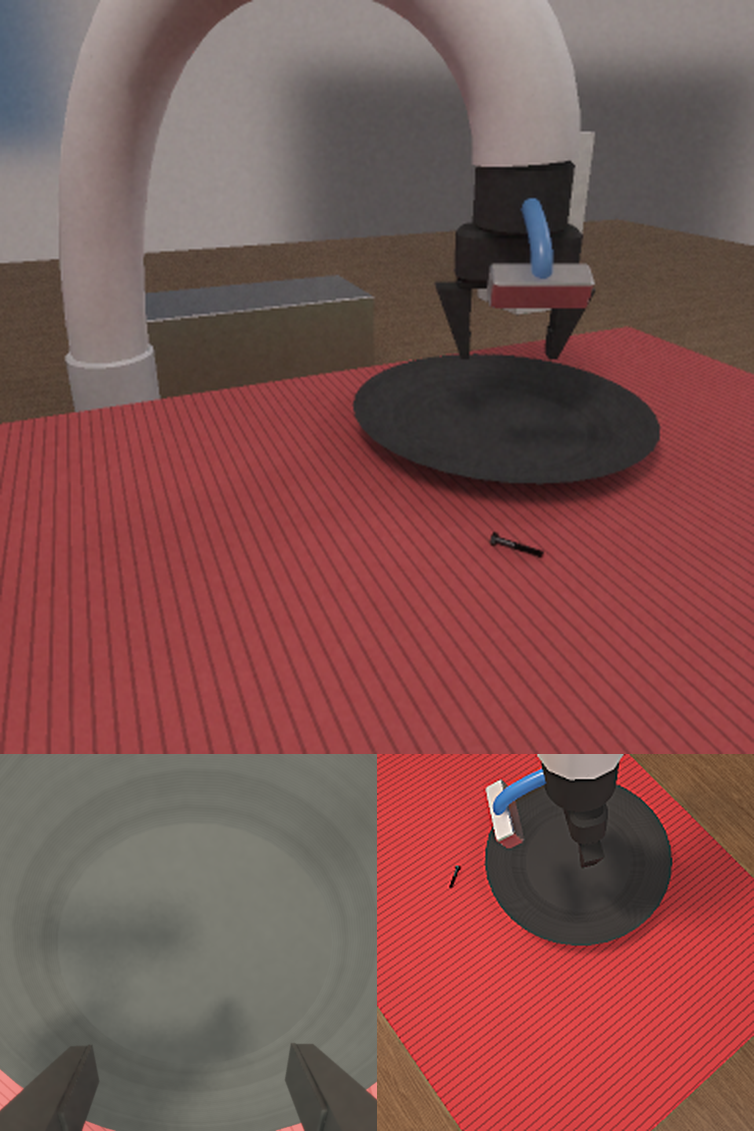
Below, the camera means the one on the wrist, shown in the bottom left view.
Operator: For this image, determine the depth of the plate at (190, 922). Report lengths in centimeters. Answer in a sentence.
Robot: The camera is separated from the plate at (190, 922) by 14.6 cm.
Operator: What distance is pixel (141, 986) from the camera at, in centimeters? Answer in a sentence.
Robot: Relative to the camera, pixel (141, 986) sits at a depth of 16.4 cm.
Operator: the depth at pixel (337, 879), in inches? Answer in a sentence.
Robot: In camera coordinates, pixel (337, 879) has a depth of 5.2 in.
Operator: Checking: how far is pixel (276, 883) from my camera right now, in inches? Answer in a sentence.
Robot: From the lens, pixel (276, 883) is about 5.4 in away.
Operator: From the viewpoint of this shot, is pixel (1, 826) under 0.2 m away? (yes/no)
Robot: yes
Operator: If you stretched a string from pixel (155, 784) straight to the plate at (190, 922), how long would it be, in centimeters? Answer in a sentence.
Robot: As the crow flies, pixel (155, 784) to the plate at (190, 922) is 6.4 cm.
